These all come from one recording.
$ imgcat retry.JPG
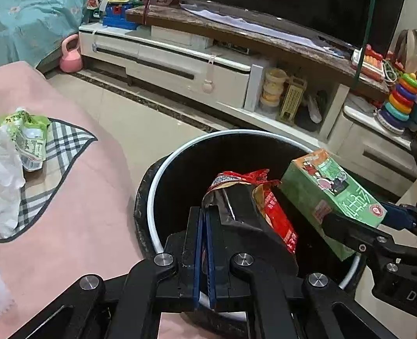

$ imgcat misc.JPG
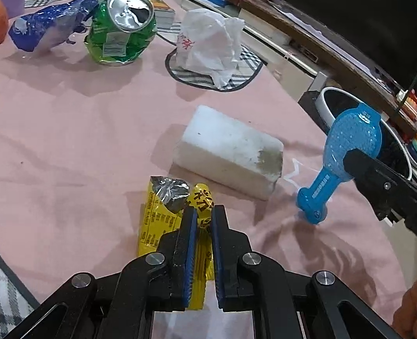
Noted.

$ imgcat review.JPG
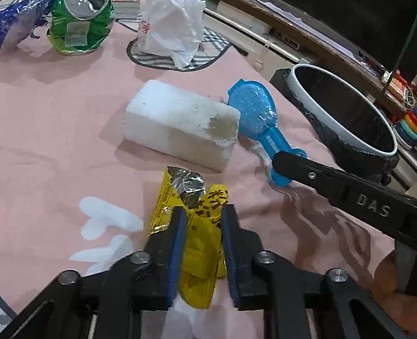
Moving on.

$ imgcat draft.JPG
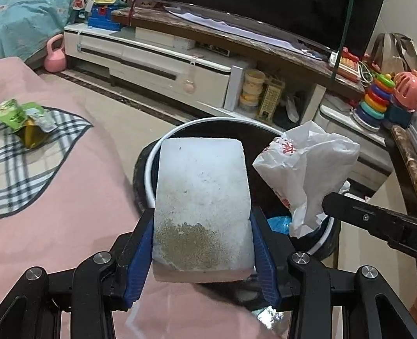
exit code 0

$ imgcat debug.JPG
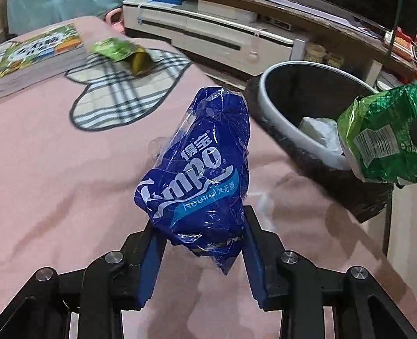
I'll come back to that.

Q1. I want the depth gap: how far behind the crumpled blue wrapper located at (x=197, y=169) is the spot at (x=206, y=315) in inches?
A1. 0.9 inches

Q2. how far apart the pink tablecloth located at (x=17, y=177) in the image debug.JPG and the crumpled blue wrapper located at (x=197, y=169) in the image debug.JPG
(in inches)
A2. 7.6 inches

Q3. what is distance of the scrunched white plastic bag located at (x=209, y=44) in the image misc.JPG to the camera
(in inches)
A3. 9.3 inches

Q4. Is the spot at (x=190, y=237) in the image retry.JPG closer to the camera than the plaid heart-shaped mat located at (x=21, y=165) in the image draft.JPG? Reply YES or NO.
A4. YES

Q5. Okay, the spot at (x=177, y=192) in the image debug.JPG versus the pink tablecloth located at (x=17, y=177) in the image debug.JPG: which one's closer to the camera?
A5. the spot at (x=177, y=192) in the image debug.JPG

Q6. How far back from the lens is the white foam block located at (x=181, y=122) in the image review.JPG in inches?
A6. 6.2 inches

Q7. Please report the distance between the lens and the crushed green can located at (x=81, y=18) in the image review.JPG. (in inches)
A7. 6.8 inches

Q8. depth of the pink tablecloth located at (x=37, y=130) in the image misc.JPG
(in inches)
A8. 6.1 inches

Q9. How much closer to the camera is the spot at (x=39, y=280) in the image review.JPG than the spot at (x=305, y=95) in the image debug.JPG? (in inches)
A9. 9.7 inches

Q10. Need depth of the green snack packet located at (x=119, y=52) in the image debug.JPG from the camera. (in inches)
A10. 11.3 inches

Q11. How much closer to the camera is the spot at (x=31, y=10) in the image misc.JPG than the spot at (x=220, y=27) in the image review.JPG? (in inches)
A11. 33.6 inches

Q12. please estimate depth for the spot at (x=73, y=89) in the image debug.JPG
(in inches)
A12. 10.6 inches

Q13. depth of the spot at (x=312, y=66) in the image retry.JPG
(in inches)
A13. 30.9 inches

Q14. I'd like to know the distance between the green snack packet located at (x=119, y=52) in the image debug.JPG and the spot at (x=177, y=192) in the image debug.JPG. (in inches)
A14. 10.9 inches

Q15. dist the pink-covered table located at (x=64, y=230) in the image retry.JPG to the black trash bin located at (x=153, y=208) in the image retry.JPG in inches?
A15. 3.5 inches

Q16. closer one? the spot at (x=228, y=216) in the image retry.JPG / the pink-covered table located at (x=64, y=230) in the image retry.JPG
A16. the spot at (x=228, y=216) in the image retry.JPG

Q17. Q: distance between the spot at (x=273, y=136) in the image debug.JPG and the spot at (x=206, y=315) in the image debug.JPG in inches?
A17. 6.5 inches

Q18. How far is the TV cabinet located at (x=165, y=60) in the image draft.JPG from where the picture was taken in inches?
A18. 40.4 inches

